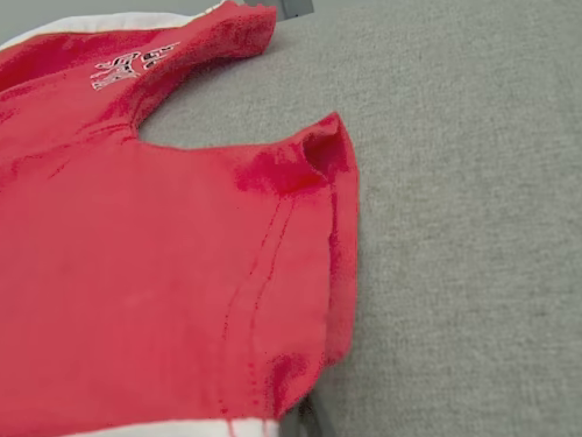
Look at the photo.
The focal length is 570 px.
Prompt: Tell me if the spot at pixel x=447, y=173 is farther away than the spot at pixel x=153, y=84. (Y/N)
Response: N.

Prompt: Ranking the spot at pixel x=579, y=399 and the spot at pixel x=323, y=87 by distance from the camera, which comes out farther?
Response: The spot at pixel x=323, y=87.

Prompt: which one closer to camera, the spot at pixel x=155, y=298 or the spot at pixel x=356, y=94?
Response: The spot at pixel x=155, y=298.

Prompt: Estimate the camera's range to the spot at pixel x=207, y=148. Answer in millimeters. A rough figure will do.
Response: 222 mm.

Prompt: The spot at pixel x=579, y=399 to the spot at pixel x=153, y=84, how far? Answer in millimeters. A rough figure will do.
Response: 232 mm.

